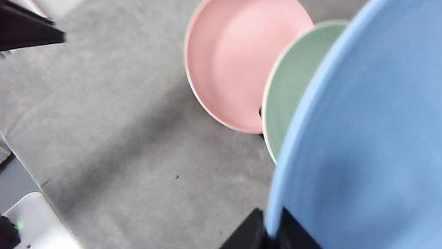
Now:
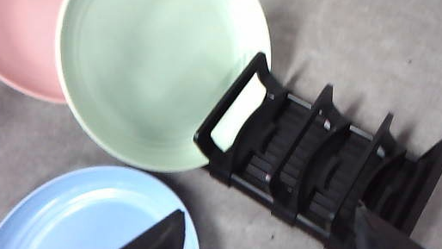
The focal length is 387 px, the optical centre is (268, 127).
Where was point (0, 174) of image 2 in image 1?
[184, 175]
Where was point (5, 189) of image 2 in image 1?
[188, 187]
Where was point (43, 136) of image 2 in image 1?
[216, 151]
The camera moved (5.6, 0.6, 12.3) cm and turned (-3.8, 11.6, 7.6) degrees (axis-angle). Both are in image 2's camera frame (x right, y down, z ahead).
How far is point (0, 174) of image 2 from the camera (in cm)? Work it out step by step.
In image 1: (184, 175)
Lens distortion: small
With the camera's turn undone = (184, 175) rotated by (3.8, -11.6, -7.6) degrees = (104, 168)
Disparity in x = 104 − 0 = 104 px
Pixels from centre = 104 − 268 = -164 px
Depth = (focal length × move right − pixels from centre × move ahead) ÷ disparity = (387 × 5.6 − (-164) × 12.3) ÷ 104 = (2167.2 − (-2017.2)) ÷ 104 = 4184.4 ÷ 104 = 40.2 cm
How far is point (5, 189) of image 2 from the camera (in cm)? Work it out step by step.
In image 1: (188, 187)
Lens distortion: small
With the camera's turn undone = (188, 187) rotated by (3.8, -11.6, -7.6) degrees = (111, 180)
Disparity in x = 111 − 5 = 106 px
Pixels from centre = 111 − 268 = -157 px
Depth = (focal length × move right − pixels from centre × move ahead) ÷ disparity = (387 × 5.6 − (-157) × 12.3) ÷ 106 = (2167.2 − (-1931.1)) ÷ 106 = 4098.3 ÷ 106 = 38.7 cm
